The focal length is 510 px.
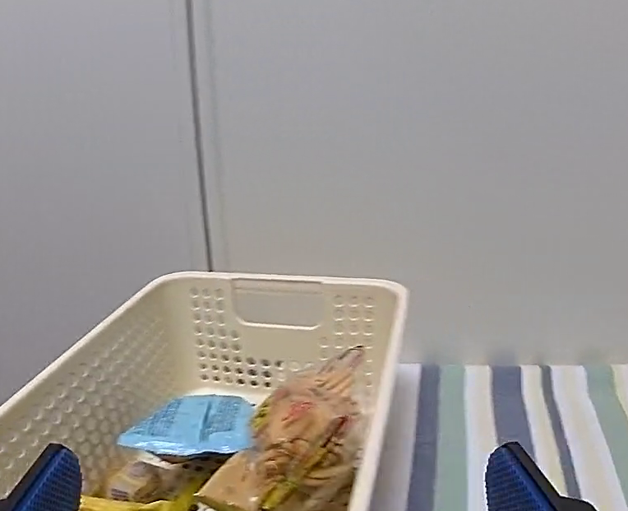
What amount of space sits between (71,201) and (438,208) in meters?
0.324

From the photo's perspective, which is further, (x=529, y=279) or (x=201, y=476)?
(x=529, y=279)

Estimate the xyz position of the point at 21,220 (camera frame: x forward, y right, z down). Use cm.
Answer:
(44.1, -28.7, -4.1)

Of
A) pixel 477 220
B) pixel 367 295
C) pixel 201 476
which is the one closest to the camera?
pixel 201 476

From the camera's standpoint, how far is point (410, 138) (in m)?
0.383

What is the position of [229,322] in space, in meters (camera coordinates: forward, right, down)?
(0.382, -0.064, 0.051)

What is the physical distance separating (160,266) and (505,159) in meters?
0.308

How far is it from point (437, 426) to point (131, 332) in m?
0.234

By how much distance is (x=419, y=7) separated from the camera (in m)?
0.349

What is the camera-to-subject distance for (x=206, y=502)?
225 millimetres

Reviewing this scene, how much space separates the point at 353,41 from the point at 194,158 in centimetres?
15.9

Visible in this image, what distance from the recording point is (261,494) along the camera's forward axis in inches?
8.25

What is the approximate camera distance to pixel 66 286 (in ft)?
1.506

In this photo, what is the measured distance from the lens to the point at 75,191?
0.425 metres

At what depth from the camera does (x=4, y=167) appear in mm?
424

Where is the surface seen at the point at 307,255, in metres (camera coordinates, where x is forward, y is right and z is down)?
(0.422, -0.005, 0.000)

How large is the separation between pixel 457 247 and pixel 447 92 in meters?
0.125

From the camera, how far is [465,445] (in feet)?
1.096

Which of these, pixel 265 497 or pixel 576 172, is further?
pixel 576 172

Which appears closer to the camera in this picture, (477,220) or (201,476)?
(201,476)

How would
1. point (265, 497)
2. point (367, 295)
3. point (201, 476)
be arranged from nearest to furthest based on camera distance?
point (265, 497), point (201, 476), point (367, 295)

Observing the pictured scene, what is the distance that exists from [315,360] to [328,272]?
0.083m

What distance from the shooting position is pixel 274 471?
207 millimetres
